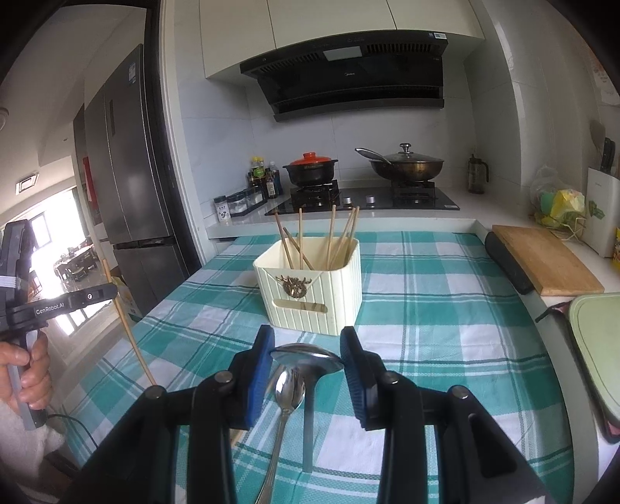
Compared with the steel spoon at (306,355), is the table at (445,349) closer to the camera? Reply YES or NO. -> NO
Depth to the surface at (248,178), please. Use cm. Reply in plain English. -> From where the picture was taken, the surface at (248,178) is about 124.8 cm away.
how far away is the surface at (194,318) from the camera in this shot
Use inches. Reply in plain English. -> Seen from the camera, the surface at (194,318) lies at a depth of 19.2 in.
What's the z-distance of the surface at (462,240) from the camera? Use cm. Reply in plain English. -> The camera is separated from the surface at (462,240) by 60.1 cm.
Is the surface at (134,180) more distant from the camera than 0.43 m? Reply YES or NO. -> YES
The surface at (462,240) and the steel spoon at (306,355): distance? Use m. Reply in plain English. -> The actual distance between the surface at (462,240) and the steel spoon at (306,355) is close to 0.691 m.
